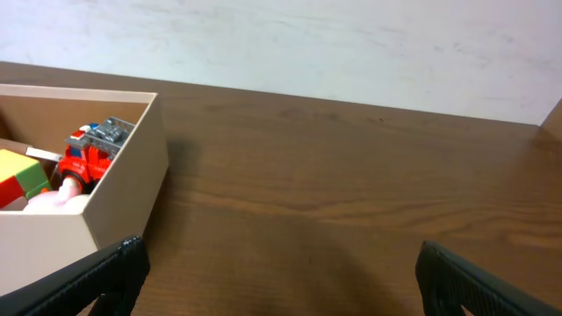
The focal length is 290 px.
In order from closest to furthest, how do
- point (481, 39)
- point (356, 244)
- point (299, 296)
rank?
point (299, 296) < point (356, 244) < point (481, 39)

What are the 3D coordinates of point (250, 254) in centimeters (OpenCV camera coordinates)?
(-2.8, 9.8, 28.5)

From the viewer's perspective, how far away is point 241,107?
0.546 metres

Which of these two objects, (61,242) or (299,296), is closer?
(61,242)

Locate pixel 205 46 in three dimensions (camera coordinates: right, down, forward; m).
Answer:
(-0.144, -0.217, 0.556)

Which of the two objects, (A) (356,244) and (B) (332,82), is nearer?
(A) (356,244)

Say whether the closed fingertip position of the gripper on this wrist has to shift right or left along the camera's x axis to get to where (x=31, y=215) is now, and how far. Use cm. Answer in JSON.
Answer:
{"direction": "left", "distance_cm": 14.6}

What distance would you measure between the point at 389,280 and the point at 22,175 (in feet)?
1.195

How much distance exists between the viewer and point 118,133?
0.945ft

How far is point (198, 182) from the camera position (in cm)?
36.5

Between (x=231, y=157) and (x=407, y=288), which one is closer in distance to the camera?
(x=407, y=288)

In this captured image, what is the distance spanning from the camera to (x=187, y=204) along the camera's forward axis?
0.330 metres

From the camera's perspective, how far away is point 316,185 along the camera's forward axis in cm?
38.0

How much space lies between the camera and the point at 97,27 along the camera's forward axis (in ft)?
1.807

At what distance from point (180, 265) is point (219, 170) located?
14.7 cm

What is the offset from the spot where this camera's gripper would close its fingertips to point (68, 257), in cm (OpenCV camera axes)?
(-14.4, 3.4, 9.9)

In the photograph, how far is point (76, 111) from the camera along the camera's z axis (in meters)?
0.316

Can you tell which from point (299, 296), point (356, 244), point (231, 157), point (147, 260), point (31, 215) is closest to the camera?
point (147, 260)

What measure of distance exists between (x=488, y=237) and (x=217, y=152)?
0.364 meters

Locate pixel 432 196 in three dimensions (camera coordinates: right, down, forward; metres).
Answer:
(0.210, 0.054, 0.386)

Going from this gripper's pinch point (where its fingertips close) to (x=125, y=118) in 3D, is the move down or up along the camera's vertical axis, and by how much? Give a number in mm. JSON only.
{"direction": "up", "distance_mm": 79}

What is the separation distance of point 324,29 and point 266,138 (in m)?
0.238

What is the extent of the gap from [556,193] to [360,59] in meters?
0.375

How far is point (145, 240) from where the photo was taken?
286 mm

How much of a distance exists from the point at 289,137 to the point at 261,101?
141 mm

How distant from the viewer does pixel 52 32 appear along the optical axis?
56.6cm

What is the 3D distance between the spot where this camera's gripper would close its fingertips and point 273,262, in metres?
0.197
